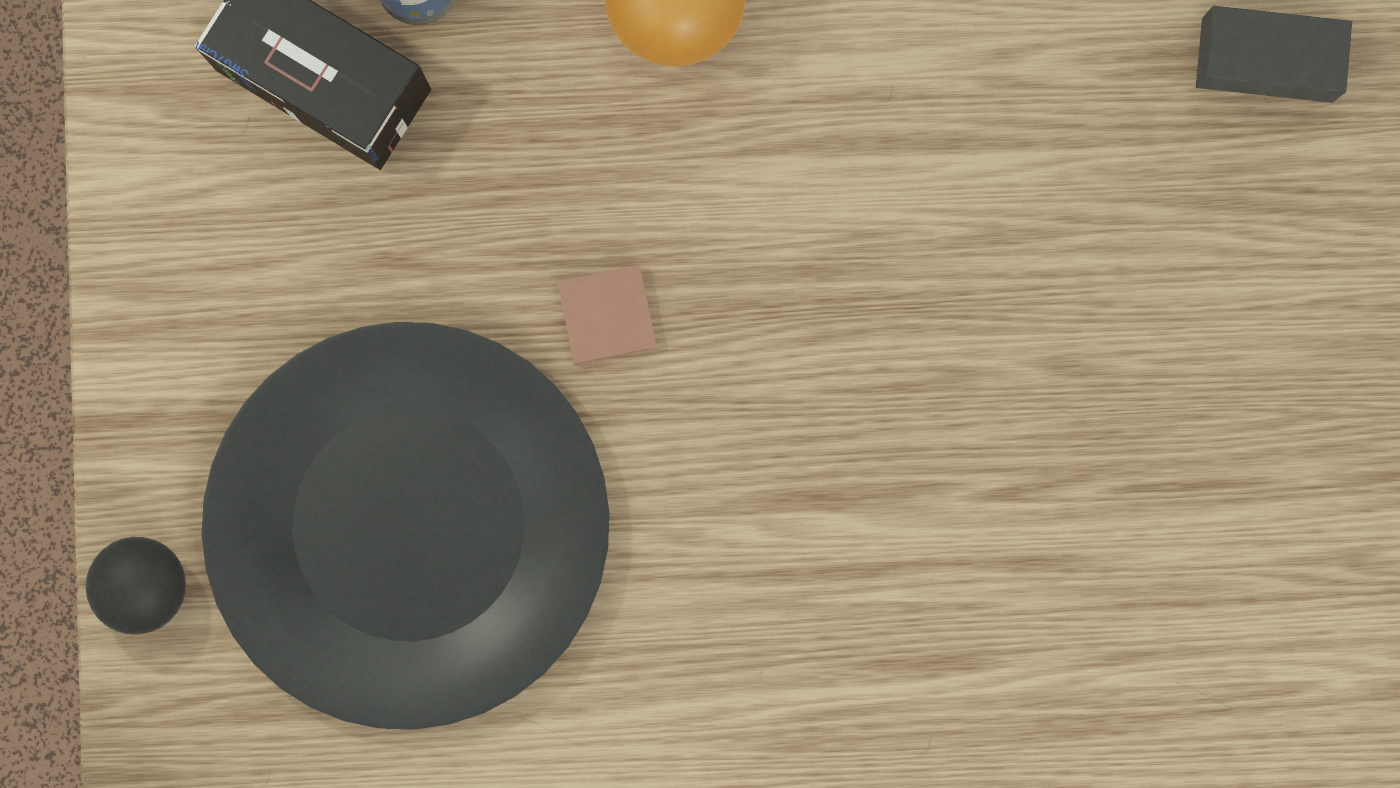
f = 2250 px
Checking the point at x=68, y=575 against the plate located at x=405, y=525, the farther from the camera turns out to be the point at x=68, y=575.
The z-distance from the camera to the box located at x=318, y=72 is one hundred thirty centimetres.
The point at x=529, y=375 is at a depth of one hundred thirty-three centimetres.
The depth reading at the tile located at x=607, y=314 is one hundred thirty-four centimetres.
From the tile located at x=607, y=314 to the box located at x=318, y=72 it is twenty-two centimetres.
